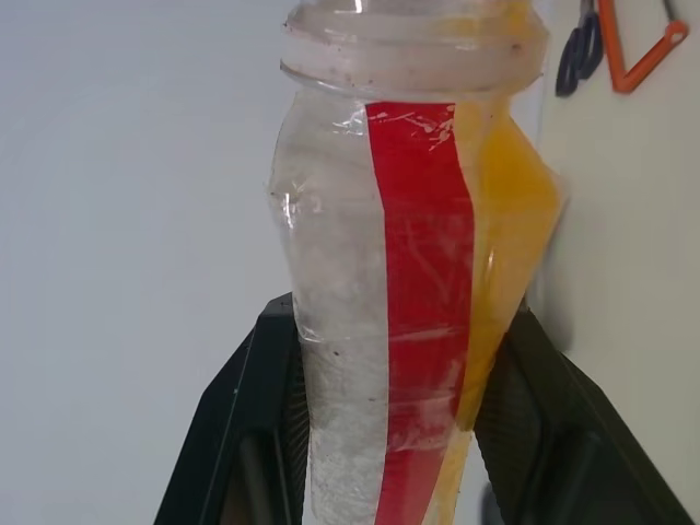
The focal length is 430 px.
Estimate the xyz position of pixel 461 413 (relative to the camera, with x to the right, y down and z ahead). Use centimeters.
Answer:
(2.0, 2.7, 7.8)

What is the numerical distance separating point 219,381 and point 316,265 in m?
0.023

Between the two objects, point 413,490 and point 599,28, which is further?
point 599,28

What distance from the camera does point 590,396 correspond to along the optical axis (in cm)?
6.3

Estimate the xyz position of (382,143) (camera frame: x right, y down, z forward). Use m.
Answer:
(0.005, -0.017, 0.062)

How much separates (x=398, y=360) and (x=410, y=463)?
0.101 ft

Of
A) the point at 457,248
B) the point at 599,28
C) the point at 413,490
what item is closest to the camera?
the point at 457,248

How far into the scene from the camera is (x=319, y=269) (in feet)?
0.211

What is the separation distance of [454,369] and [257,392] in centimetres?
3.1

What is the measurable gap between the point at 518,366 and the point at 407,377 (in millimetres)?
17

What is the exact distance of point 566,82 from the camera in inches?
20.01

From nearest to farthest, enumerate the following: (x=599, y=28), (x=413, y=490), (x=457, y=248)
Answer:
(x=457, y=248) → (x=413, y=490) → (x=599, y=28)

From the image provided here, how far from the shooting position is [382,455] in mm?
85

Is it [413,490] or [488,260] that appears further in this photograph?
[413,490]

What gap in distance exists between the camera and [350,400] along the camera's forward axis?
7.5 cm

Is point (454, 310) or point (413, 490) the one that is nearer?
point (454, 310)

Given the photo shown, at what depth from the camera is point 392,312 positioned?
0.064 m

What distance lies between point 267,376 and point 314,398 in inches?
0.64

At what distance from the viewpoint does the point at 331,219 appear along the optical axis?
0.201ft

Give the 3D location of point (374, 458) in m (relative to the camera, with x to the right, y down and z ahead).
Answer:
(0.005, 0.038, 0.086)

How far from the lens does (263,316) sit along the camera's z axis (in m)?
0.075

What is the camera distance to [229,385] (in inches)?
2.51
